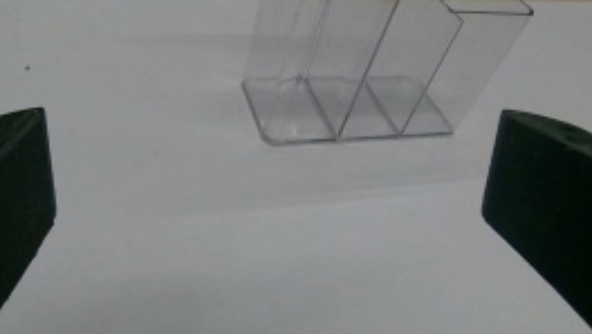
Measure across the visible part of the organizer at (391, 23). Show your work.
True size ~ 13.1 cm
Opposite edges: (254, 28), (504, 49)
Apparent size = sqrt((504 - 254)**2 + (49 - 28)**2) = 251 px
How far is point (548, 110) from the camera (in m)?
0.34
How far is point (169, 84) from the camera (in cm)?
28.9
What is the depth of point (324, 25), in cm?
22.5
